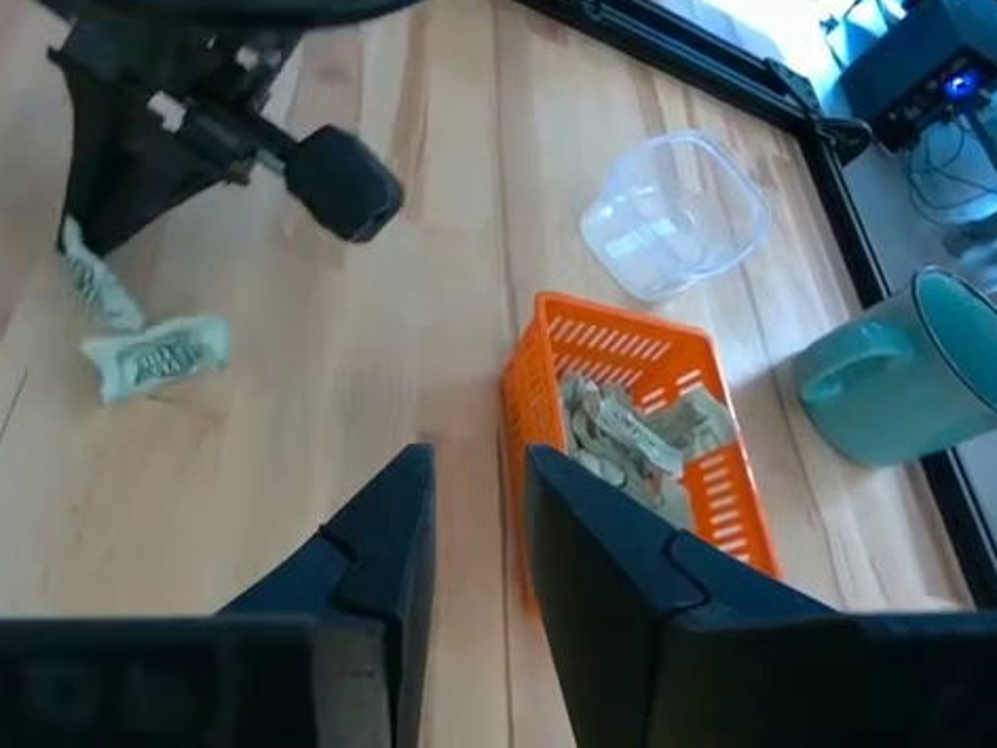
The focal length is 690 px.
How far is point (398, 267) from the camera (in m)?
0.370
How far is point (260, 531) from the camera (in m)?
0.271
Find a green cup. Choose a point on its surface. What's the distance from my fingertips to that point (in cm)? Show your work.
Where the fingertips would meet: pixel (495, 480), depth ≈ 10.9 cm
Green cup: pixel (919, 379), depth ≈ 40.0 cm
Forward = object depth - fingertip depth = 40.0 - 10.9 = 29.1 cm
Right of the fingertips ≈ 27.8 cm
Down from the fingertips ≈ -0.9 cm
Distance = √(forward² + right² + down²) = √(29.1² + 27.8² + (-0.9)²) = 40.3 cm
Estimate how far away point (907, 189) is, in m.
3.053
